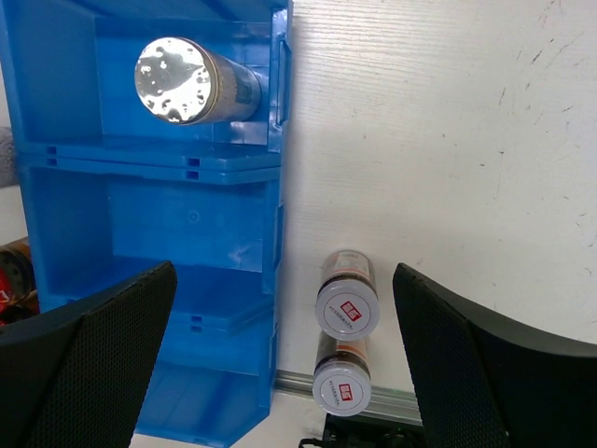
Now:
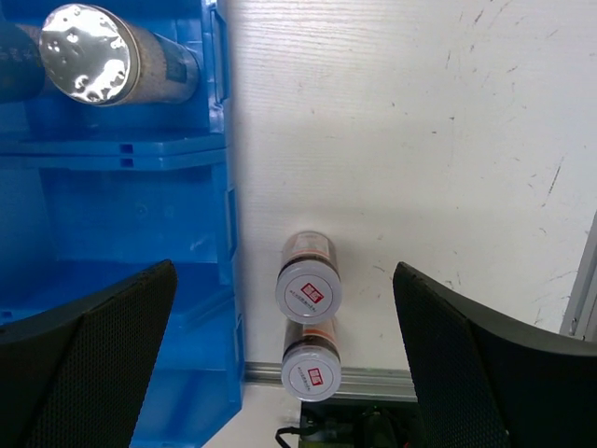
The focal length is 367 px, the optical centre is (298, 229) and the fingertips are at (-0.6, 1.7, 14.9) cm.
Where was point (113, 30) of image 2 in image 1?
[199, 60]
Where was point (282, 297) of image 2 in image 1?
[321, 312]
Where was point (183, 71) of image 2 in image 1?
[248, 93]
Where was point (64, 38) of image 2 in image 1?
[157, 65]
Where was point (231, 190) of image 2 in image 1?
[281, 206]
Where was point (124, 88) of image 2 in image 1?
[202, 110]
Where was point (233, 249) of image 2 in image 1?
[277, 261]
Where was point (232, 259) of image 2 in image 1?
[276, 271]
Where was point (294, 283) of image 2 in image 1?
[335, 299]
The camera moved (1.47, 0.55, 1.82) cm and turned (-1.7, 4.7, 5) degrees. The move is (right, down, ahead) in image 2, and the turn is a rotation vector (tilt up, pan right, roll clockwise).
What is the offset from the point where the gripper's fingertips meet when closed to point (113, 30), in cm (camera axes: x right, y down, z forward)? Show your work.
Match in image 1: (199, 60)
Lens distortion: small
Without the rotation = (199, 60) rotated by (1.7, -4.7, -5) degrees = (149, 53)
Disparity in x = 149 - 113 = 36 px
Pixels from centre = 149 - 298 = -149 px
Depth = (focal length * move right - pixels from centre * move ahead) / disparity = (367 * 1.47 - (-149) * 1.82) / 36 = (539.49 - (-271.18)) / 36 = 810.67 / 36 = 22.5 cm
Right of the camera: about -11.6 cm
Down from the camera: about -12.4 cm
Offset = (right, down, depth) - fingertips = (-11.6, -12.4, 22.5) - (-0.6, 1.7, 14.9) = (-11.0, -14.1, 7.6) cm
Between the fingers? no
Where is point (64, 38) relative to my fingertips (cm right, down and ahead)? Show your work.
Match in image 1: (157, 65)
Lens distortion: small
Without the rotation = (157, 65) rotated by (1.7, -4.7, -5) degrees = (104, 60)
Disparity in x = 104 - 64 = 40 px
Pixels from centre = 104 - 298 = -194 px
Depth = (focal length * move right - pixels from centre * move ahead) / disparity = (367 * 1.47 - (-194) * 1.82) / 40 = (539.49 - (-353.08)) / 40 = 892.57 / 40 = 22.3 cm
Right of the camera: about -14.4 cm
Down from the camera: about -11.8 cm
Offset = (right, down, depth) - fingertips = (-14.4, -11.8, 22.3) - (-0.6, 1.7, 14.9) = (-13.8, -13.5, 7.4) cm
Between the fingers? no
